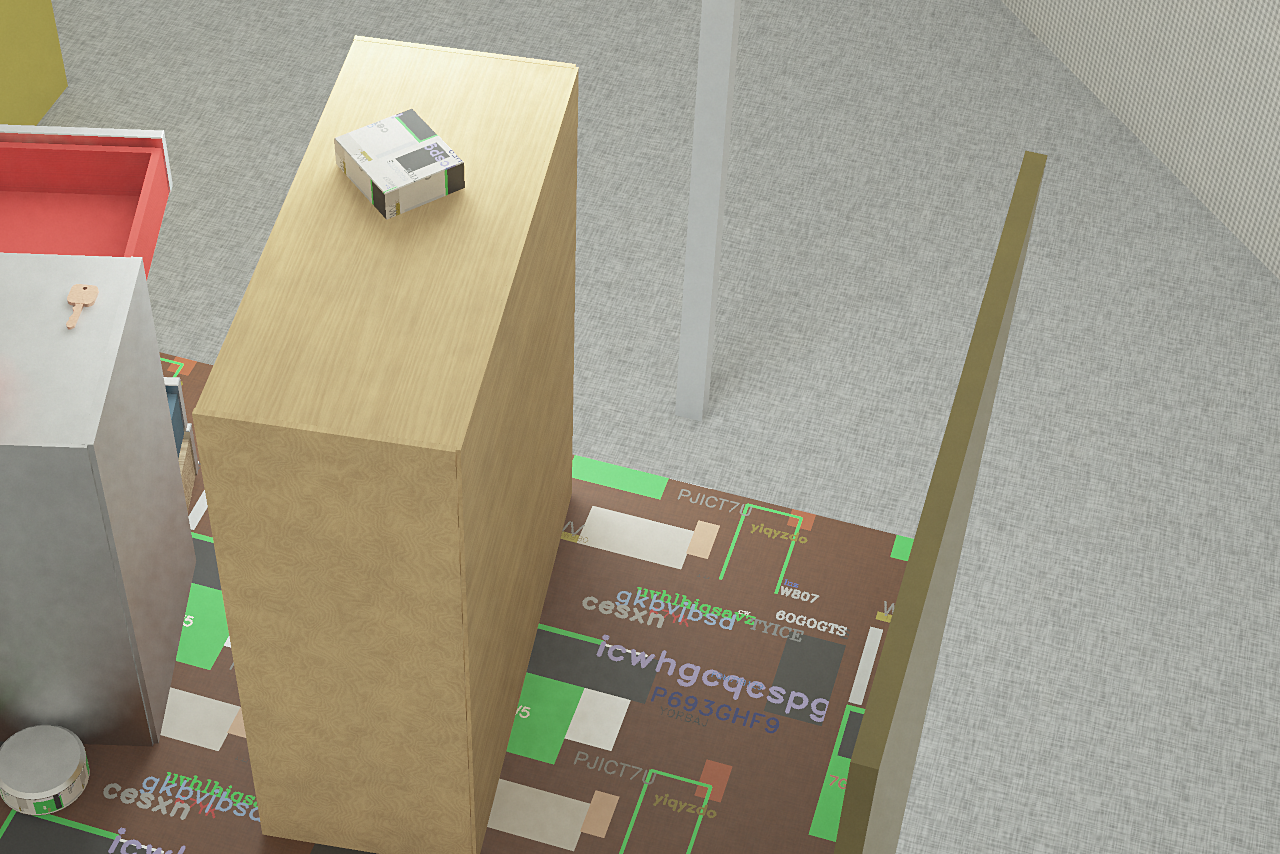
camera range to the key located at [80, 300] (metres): 1.91
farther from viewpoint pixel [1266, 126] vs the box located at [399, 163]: pixel [1266, 126]
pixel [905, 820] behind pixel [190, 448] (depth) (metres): 0.63
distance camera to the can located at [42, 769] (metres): 2.04
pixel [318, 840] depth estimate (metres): 2.03
